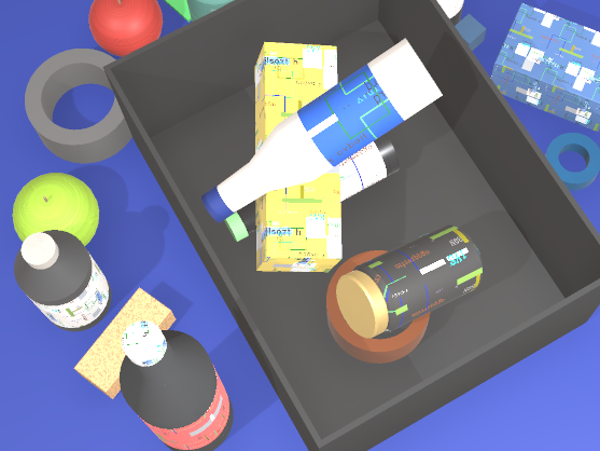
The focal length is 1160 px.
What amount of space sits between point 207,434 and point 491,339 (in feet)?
0.976

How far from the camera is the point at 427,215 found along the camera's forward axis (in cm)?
118.1

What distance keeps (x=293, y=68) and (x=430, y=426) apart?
0.366m

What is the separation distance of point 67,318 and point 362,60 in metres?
0.414

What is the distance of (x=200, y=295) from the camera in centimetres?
116.4

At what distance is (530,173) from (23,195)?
48.7cm

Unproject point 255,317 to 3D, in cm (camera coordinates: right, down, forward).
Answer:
(-4.4, 9.1, 115.1)

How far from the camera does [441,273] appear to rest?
3.407 feet

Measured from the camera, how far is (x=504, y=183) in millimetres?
1141

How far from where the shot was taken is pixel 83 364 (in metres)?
1.109

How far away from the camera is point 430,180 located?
1193 millimetres

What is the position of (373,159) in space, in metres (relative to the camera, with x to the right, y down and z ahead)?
(0.073, -0.066, 1.146)

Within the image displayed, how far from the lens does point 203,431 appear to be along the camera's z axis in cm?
101.6

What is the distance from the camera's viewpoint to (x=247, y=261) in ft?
3.843

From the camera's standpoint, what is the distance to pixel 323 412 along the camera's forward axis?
43.96 inches

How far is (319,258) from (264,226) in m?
0.059

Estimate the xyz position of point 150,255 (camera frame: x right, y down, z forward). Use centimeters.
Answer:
(-15.2, 3.0, 118.1)
